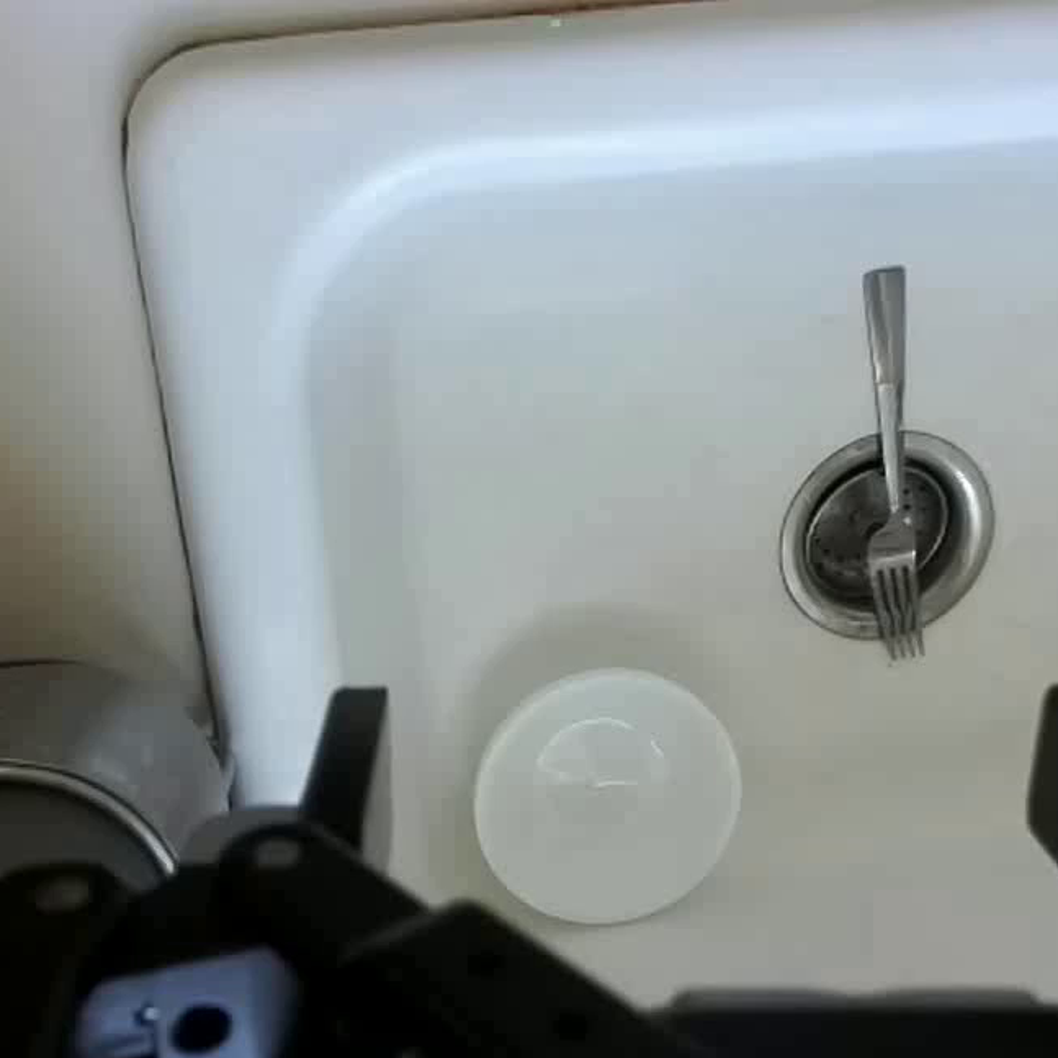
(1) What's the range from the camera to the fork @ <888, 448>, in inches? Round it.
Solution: 24 inches.
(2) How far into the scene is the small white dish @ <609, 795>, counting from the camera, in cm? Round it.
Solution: Roughly 63 centimetres from the viewpoint.
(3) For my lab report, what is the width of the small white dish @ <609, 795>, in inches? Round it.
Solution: Roughly 6 inches.
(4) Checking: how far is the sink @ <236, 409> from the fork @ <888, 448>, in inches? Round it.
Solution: Just about 15 inches.
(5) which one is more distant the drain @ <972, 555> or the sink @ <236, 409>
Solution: The drain is further away.
